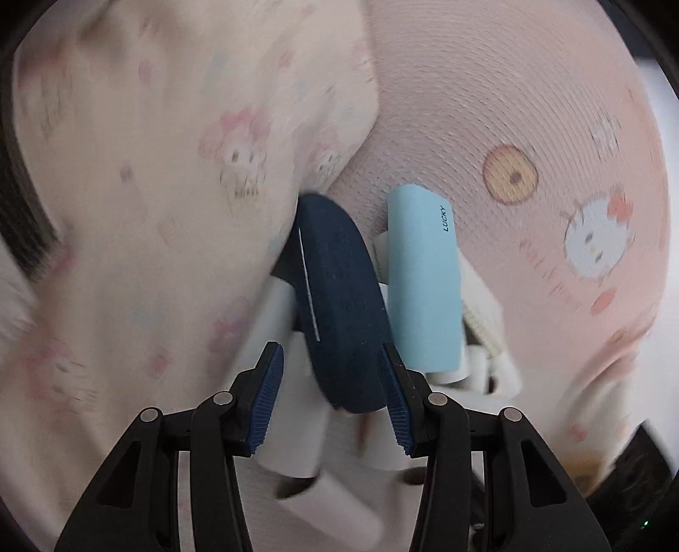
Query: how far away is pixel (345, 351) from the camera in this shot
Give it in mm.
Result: around 135 millimetres
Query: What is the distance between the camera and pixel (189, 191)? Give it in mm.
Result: around 98 millimetres
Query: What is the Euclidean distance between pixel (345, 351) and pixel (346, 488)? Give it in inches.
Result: around 6 inches
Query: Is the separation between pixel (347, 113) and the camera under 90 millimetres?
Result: no
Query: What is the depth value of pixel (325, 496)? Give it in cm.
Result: around 15 centimetres
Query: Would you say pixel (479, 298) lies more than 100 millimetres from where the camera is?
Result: yes
